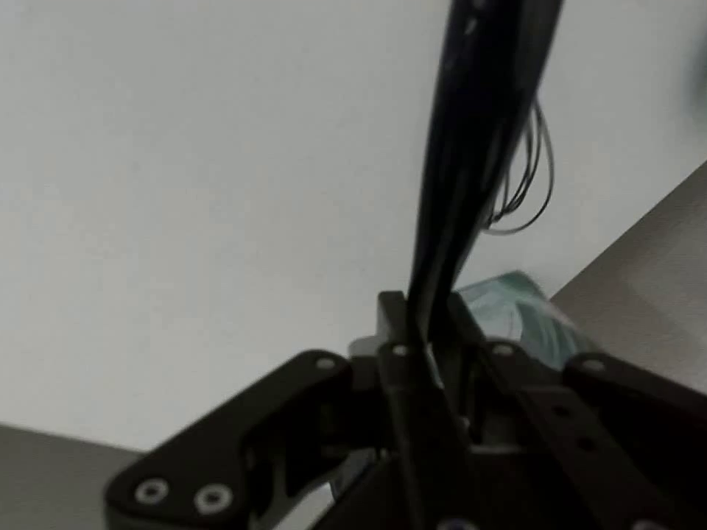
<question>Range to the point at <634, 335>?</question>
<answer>25.3 inches</answer>
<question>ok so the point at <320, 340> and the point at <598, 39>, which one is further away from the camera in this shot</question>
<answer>the point at <320, 340></answer>
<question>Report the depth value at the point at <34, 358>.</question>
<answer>12.8 inches</answer>
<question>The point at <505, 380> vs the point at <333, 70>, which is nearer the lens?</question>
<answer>the point at <505, 380></answer>
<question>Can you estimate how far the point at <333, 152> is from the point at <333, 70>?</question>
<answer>2.0 inches</answer>
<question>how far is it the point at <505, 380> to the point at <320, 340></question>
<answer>12.4 inches</answer>
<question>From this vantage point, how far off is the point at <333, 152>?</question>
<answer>12.7 inches</answer>
